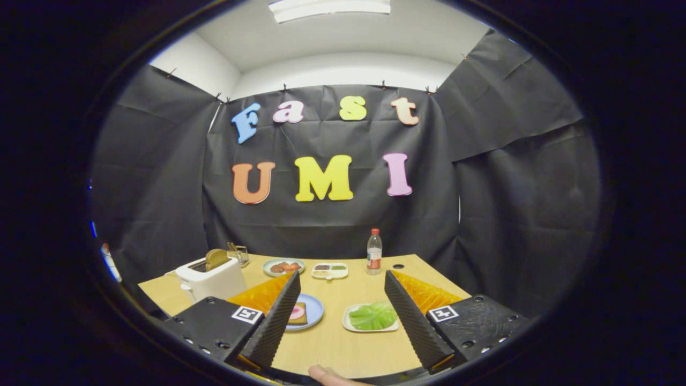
(1) How far apart, point to point, are the surface at (244, 212) and the surface at (429, 135)?
Solution: Approximately 53.2 inches.
(2) What's the distance to the surface at (353, 156) from the camera position?
Solution: Roughly 41.1 inches from the viewpoint.
(3) Check: the surface at (244, 212) nearer than 20 inches to camera? Answer yes or no.
Solution: No.
